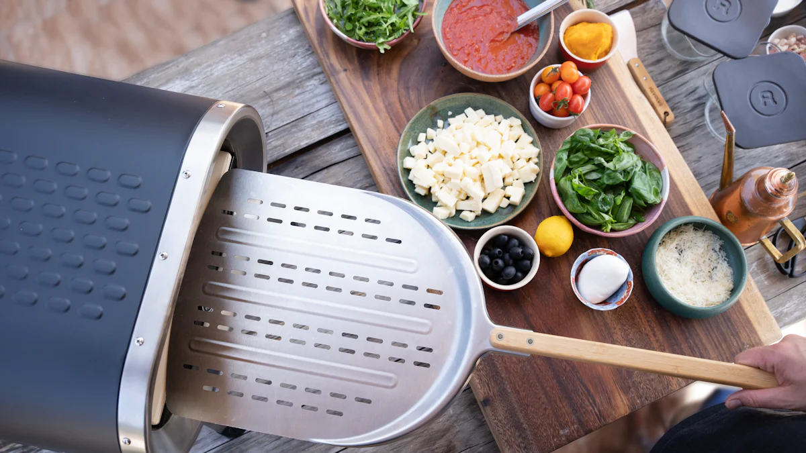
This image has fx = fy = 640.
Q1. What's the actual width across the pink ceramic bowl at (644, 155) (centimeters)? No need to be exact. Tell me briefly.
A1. The pink ceramic bowl at (644, 155) is approximately 17 cm in width.

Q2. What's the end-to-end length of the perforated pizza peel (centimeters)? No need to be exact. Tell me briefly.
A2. The maximum extent of the perforated pizza peel is roughly 63 cm.

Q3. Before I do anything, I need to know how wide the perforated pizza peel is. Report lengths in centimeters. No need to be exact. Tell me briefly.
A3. The real width of the perforated pizza peel is roughly 26 cm.

